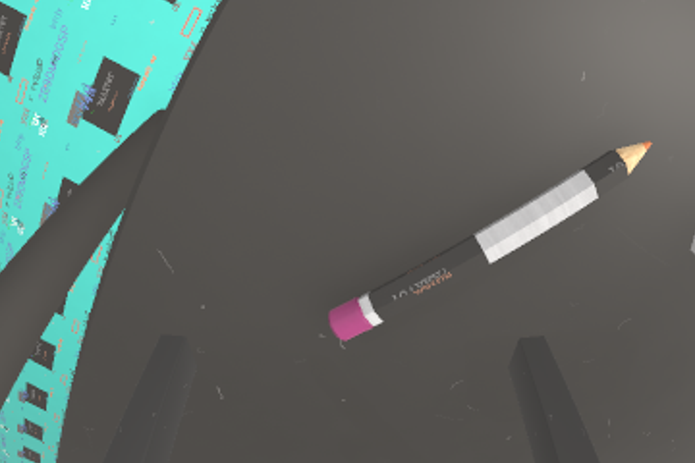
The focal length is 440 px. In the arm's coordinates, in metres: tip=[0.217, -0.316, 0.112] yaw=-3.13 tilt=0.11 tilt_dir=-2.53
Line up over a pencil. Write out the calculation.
Pencil: at (485, 244)
Going straight down, the gripper lands at: (340, 250)
Offset right in the image: about 0.040 m
Offset up in the image: about 0.005 m
Image right, in the arm's axes = (cos(yaw), sin(yaw)) = (cos(-3.13), sin(-3.13)) = (-1.000, -0.012)
Image up, in the arm's axes = (-sin(yaw), cos(yaw)) = (0.012, -1.000)
Move = offset right * image right + offset up * image up = 0.040 * (-1.000, -0.012) + 0.005 * (0.012, -1.000) = (-0.040, -0.005) m
New position = tip + move = (0.217, -0.316) + (-0.040, -0.005) = (0.177, -0.321) m
Distance to move = sqrt((-0.040)^2 + (-0.005)^2) = 0.040 m
Already lined up (within 0.02 m)? 0.040 >= 0.02, so no
